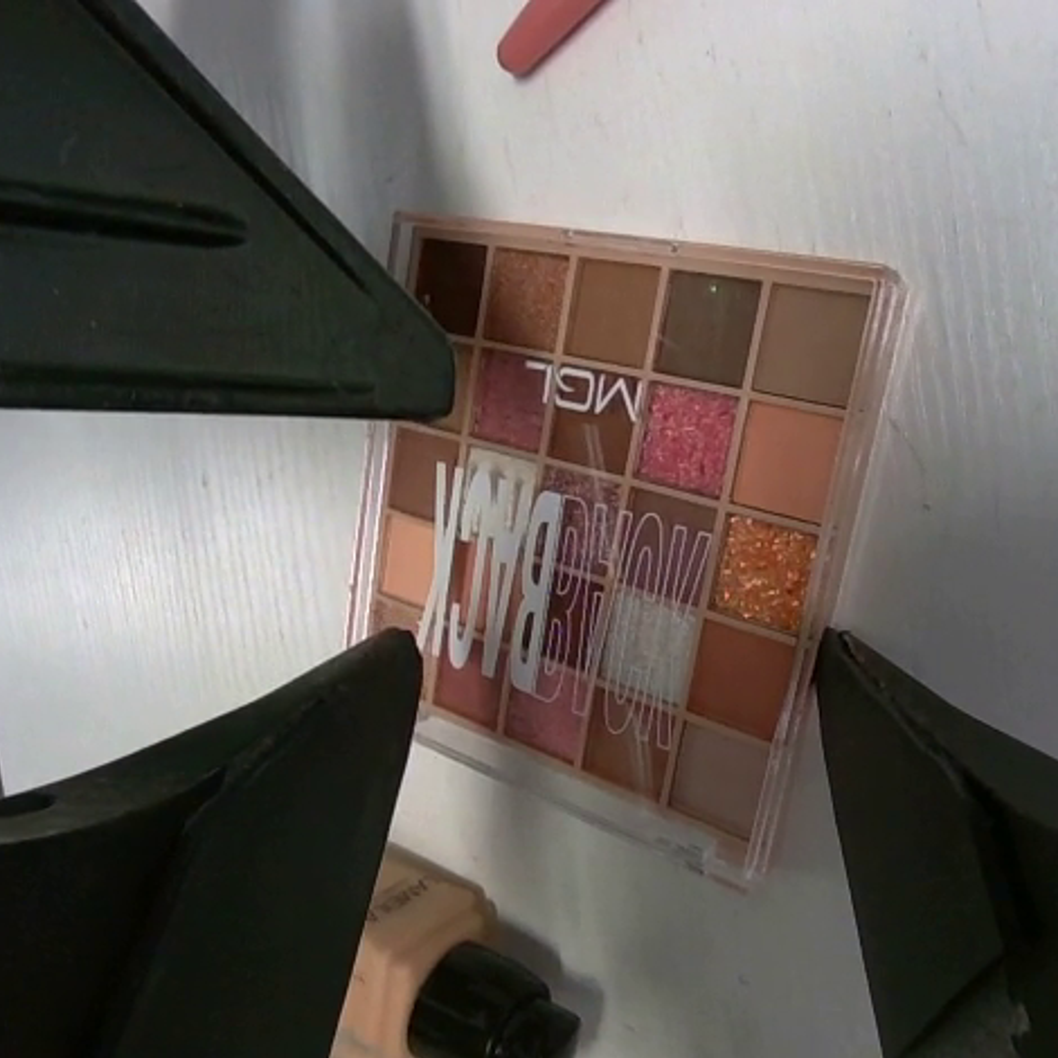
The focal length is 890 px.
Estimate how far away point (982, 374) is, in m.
0.134
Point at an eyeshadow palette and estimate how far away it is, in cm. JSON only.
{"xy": [604, 545], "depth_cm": 16.3}
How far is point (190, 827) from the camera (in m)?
0.077
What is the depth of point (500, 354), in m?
0.170
